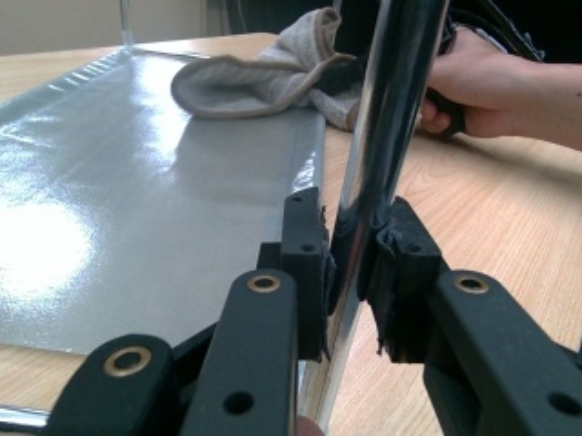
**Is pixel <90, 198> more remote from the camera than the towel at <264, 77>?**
No

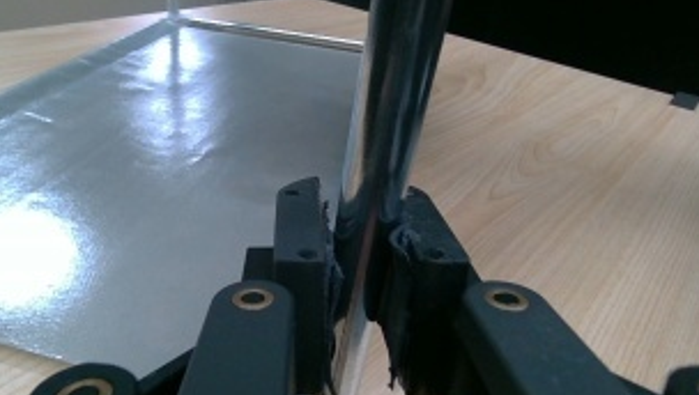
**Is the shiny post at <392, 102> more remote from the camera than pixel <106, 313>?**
No

